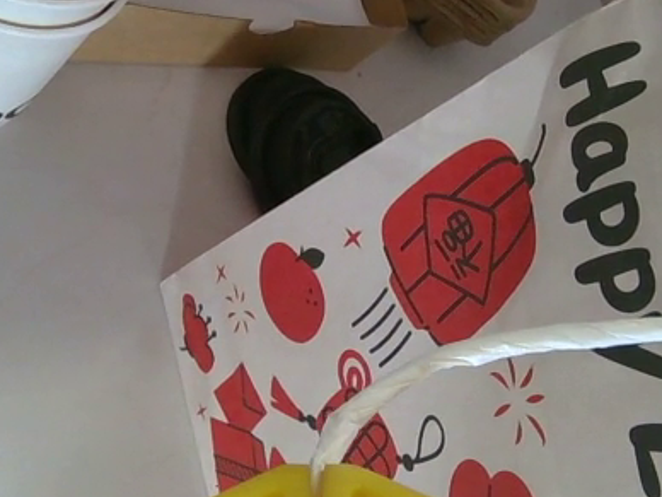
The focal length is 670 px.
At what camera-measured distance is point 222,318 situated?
0.285 metres

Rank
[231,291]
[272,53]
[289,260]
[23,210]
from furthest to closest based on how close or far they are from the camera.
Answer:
[272,53]
[23,210]
[231,291]
[289,260]

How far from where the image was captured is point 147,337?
0.320 meters

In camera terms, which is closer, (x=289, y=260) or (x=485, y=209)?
(x=485, y=209)

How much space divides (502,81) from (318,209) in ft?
0.256

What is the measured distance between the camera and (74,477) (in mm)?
282

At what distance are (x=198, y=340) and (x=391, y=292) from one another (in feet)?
0.422

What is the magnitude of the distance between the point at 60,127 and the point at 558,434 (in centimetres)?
26.8

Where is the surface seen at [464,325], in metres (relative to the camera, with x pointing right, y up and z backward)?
(0.036, -0.021, -0.184)

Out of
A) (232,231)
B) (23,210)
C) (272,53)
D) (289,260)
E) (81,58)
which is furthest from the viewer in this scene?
(272,53)

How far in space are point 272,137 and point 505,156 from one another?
207 millimetres

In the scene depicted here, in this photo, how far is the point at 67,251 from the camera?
1.009 feet

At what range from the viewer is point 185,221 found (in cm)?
35.0

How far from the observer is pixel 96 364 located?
301 millimetres

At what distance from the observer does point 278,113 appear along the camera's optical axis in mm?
373

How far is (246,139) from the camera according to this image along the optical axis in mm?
374

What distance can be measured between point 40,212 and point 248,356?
12.3cm

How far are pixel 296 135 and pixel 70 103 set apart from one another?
117 millimetres

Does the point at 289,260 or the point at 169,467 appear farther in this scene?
the point at 169,467

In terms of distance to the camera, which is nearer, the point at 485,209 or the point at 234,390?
the point at 485,209

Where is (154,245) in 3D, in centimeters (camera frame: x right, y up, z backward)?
(-8.9, 0.2, -33.6)

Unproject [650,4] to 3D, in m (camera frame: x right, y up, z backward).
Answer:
(0.071, 0.054, -0.150)

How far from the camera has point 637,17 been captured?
15.3 centimetres
